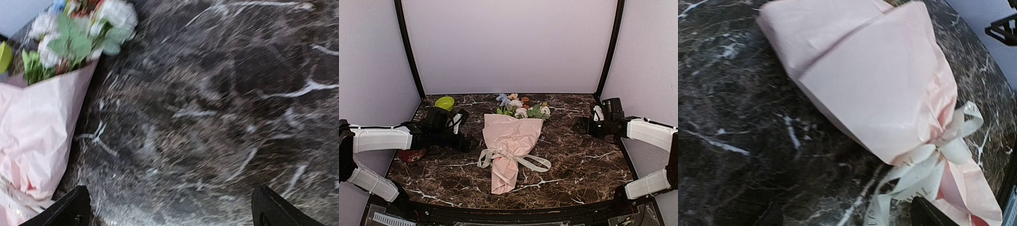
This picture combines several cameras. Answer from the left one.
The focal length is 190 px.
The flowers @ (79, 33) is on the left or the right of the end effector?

left

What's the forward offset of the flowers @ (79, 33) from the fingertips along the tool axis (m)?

0.199 m

